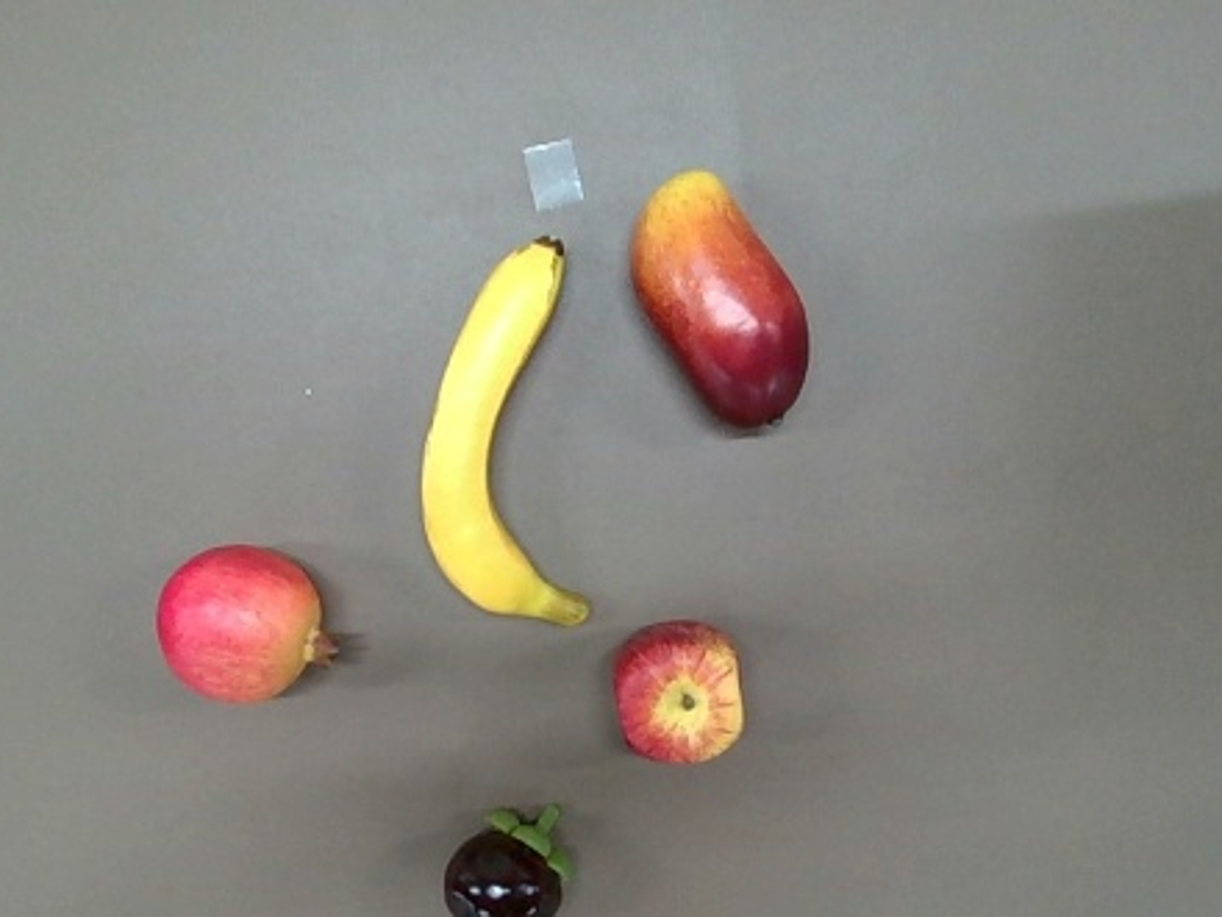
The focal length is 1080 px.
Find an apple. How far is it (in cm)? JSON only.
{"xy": [679, 690], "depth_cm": 51.1}
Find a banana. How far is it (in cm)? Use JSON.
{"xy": [479, 557], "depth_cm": 52.8}
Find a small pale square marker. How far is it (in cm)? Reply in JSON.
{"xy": [554, 176], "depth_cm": 52.4}
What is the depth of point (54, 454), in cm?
55.3
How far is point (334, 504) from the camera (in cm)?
55.7
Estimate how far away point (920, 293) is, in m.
0.532
